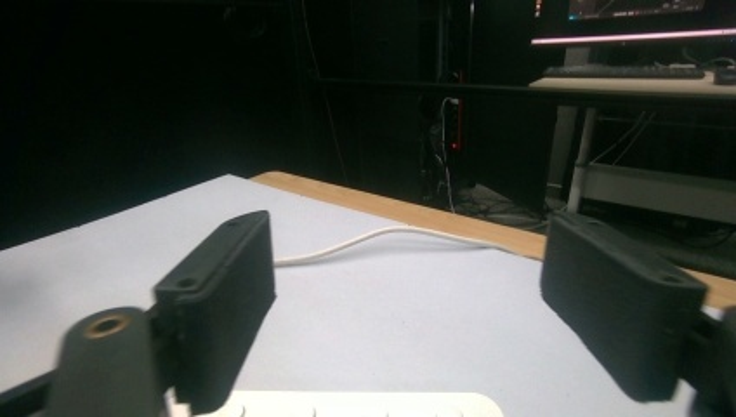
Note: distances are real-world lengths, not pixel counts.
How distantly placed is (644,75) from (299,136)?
1257 mm

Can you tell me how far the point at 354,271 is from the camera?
0.407m

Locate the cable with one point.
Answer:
[381,230]

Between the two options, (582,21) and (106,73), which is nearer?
(106,73)

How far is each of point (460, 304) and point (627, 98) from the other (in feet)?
2.932

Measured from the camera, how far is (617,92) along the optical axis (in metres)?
0.951

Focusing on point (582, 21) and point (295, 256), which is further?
point (582, 21)

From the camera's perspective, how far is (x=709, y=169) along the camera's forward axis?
1.621 m

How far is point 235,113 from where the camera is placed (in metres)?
1.320

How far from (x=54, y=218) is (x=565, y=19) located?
1719mm

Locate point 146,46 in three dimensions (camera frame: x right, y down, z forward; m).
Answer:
(-0.589, -0.432, 0.999)

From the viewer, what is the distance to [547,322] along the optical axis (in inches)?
12.84

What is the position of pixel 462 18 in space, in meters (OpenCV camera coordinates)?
(0.508, -1.015, 2.009)

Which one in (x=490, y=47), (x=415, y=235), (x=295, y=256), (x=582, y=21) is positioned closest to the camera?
(x=295, y=256)

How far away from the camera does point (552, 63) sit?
152.4 centimetres

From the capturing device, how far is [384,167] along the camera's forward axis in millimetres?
1787

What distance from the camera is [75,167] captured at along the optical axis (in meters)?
0.891

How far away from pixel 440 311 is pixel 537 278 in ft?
0.384
